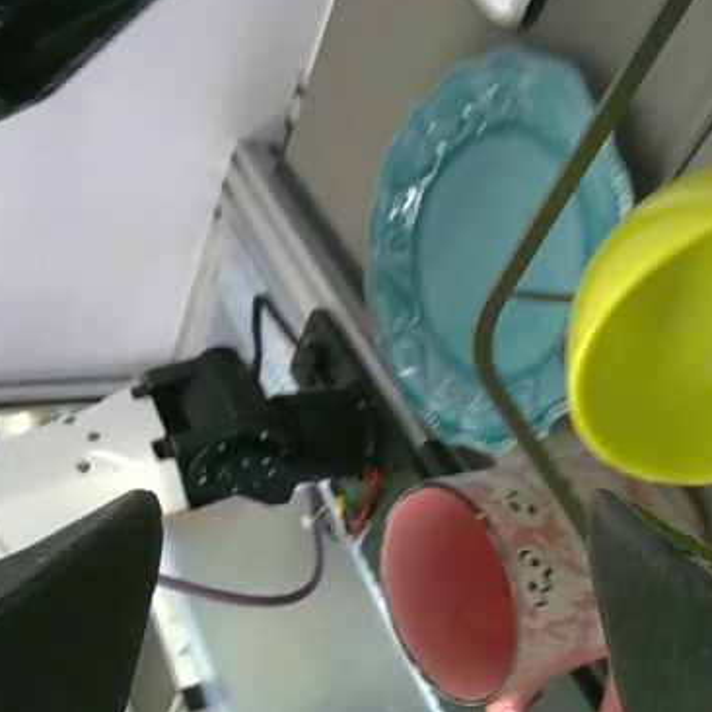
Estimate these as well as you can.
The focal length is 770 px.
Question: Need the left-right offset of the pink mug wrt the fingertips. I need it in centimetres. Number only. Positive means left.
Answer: -4.5

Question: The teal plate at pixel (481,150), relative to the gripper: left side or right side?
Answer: right

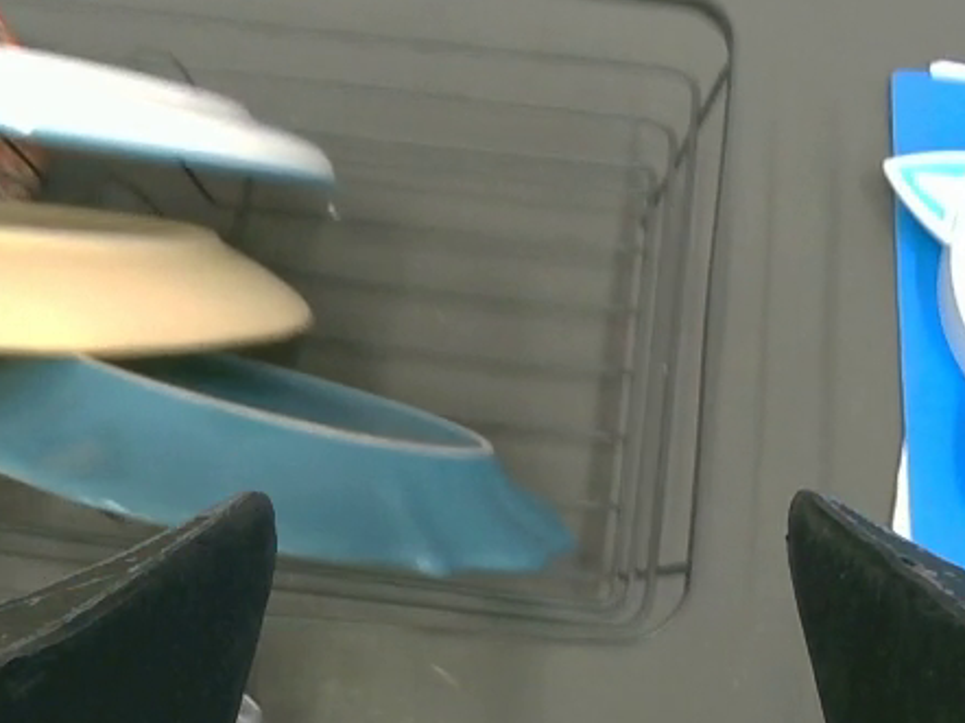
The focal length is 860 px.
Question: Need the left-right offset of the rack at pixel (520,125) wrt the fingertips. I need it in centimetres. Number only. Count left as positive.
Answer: 1.2

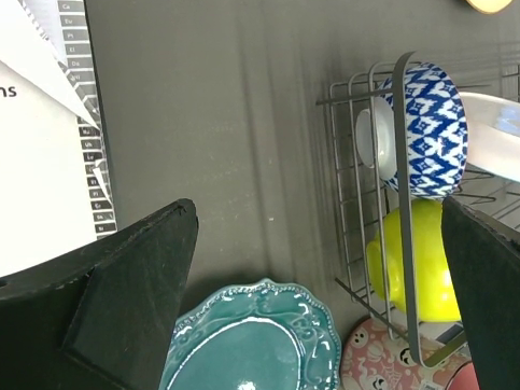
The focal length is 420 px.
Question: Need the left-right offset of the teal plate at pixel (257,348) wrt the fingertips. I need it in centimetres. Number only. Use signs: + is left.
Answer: 4.9

